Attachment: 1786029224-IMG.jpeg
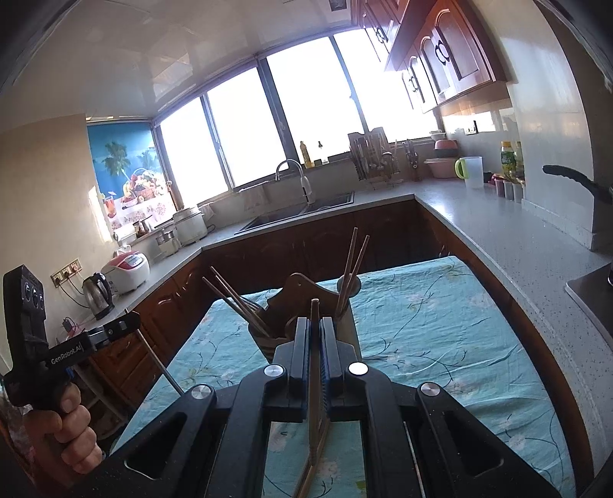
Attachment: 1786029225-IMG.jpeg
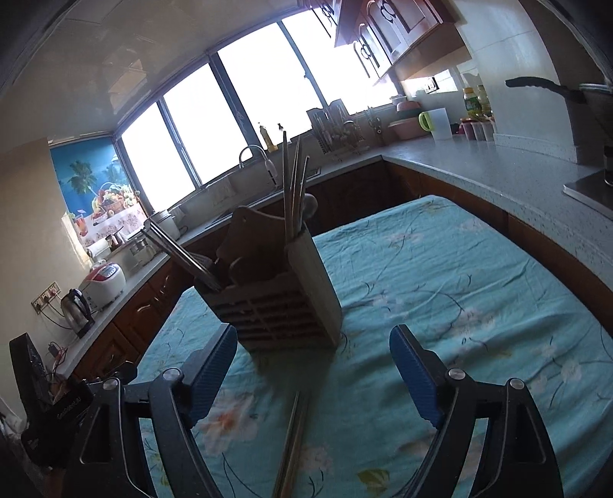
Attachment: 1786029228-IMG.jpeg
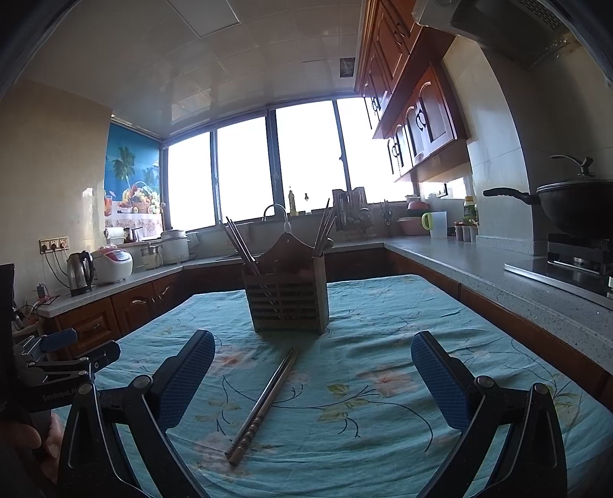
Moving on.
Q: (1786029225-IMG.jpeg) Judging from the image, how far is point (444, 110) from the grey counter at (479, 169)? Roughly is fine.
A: From point (444, 110) to the grey counter at (479, 169) it is 0.71 metres.
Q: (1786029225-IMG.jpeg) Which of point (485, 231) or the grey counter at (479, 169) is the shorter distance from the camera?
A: Comparing point (485, 231) with the grey counter at (479, 169), the nearer to the camera is point (485, 231).
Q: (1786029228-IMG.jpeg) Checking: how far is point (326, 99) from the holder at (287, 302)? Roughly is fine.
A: The estimated distance from the holder at (287, 302) to point (326, 99) is 2.33 metres.
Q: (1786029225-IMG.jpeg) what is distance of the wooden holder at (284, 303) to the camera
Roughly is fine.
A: The wooden holder at (284, 303) appears at a camera distance of 0.25 metres.
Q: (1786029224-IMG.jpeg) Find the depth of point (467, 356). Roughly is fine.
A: The camera is separated from point (467, 356) by 0.30 metres.
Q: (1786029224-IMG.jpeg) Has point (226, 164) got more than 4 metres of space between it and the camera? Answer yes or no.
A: No.
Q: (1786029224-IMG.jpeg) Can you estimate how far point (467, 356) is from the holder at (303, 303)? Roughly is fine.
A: The distance from the holder at (303, 303) to point (467, 356) is 0.29 metres.
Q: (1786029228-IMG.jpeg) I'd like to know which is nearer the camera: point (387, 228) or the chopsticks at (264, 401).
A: Depth-wise, of point (387, 228) and the chopsticks at (264, 401), the nearer is the chopsticks at (264, 401).
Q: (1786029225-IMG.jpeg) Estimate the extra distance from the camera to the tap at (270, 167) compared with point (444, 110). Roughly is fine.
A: The camera's distance to the tap at (270, 167) is greater than its distance to point (444, 110) by 0.72 metres.
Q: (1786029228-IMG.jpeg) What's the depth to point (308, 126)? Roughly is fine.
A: The camera sees point (308, 126) at a depth of 2.06 metres.
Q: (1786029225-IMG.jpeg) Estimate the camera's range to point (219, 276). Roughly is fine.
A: The estimated depth of point (219, 276) from the camera is 0.30 metres.
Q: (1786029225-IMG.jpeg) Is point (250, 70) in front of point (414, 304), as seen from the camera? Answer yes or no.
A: No.
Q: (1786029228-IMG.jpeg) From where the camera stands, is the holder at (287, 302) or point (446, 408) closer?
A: Between the holder at (287, 302) and point (446, 408), the one more in the foreground is point (446, 408).
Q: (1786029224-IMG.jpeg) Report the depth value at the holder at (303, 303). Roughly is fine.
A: Seen from the camera, the holder at (303, 303) lies at a depth of 0.36 metres.
